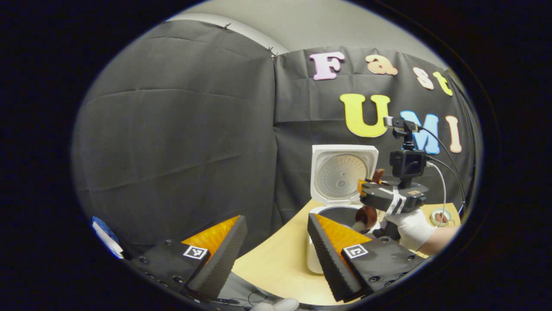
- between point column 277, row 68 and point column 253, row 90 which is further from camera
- Point column 277, row 68.
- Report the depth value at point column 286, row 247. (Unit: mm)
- About 413mm.
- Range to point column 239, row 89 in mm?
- About 827mm.
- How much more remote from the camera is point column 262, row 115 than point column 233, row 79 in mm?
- About 238mm.
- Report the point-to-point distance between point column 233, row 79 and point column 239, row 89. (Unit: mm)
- About 93mm.
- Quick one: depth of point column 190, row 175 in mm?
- About 606mm.
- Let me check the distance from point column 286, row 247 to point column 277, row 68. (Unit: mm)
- About 1537mm.
